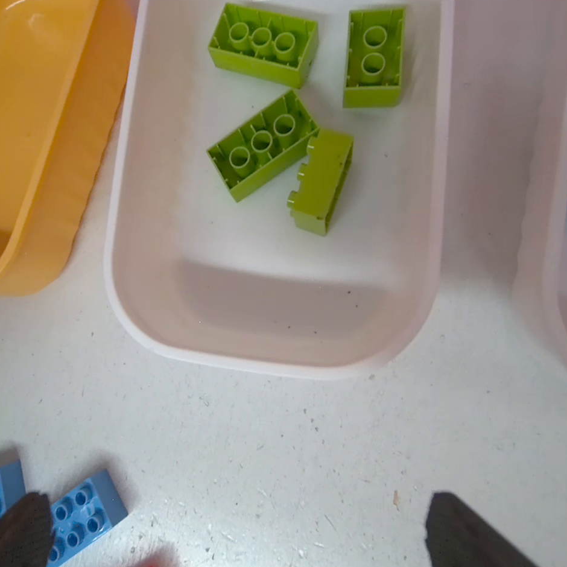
<question>If this picture were rotated 180 degrees, would the light blue brick at (89,510) end up to the right or left of the lime green brick at (374,25)?
[a] left
[b] right</question>
<answer>b</answer>
<question>Suppose someone exchanges the positions of the lime green brick at (374,25) and the light blue brick at (89,510); where would the light blue brick at (89,510) sit relative to the lime green brick at (374,25) in the photo, right or left?
[a] left
[b] right</question>
<answer>b</answer>
